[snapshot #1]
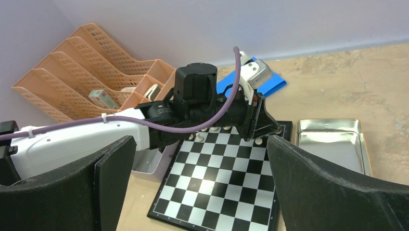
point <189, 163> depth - 55.7 centimetres
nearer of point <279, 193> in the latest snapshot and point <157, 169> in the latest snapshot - Point <279, 193> in the latest snapshot
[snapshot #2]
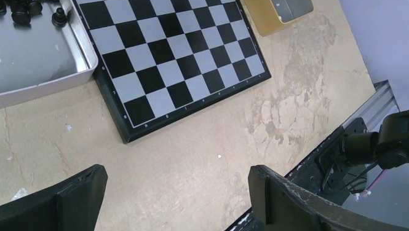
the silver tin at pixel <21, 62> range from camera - 27.9 centimetres
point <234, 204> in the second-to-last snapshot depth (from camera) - 44.8 centimetres
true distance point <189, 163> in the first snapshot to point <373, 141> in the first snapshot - 39.2 centimetres
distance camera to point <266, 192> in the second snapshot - 12.5 centimetres
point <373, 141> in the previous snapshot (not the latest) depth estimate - 43.8 centimetres
